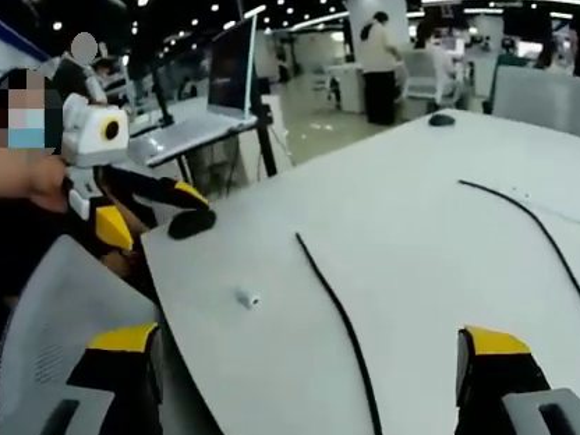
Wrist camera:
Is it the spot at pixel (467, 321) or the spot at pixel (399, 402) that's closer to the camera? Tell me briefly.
Going with the spot at pixel (399, 402).
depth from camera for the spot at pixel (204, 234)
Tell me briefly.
Maybe 20.9 inches.
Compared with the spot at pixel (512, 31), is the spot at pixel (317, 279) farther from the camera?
No.
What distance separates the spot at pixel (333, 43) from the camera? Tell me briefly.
Around 192.1 inches.
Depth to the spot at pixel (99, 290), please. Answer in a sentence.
The depth is 11.9 inches.
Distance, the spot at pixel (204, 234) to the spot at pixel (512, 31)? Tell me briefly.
149.3 inches
